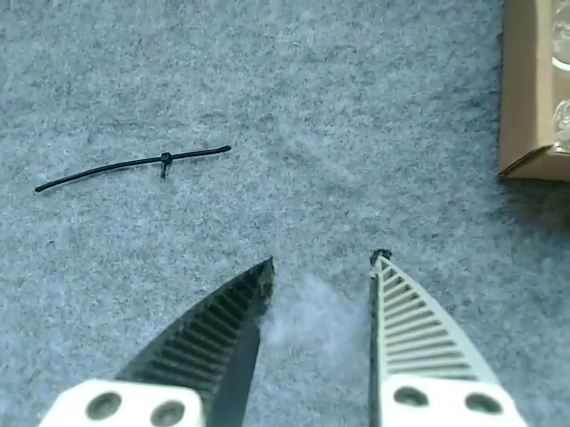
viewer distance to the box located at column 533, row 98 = 0.143 meters
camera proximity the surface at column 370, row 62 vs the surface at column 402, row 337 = the surface at column 402, row 337
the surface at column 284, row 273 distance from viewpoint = 0.188 meters
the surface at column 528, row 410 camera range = 0.163 meters
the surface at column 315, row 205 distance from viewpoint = 0.190 meters
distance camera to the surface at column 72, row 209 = 0.213 meters
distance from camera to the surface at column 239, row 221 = 0.195 meters
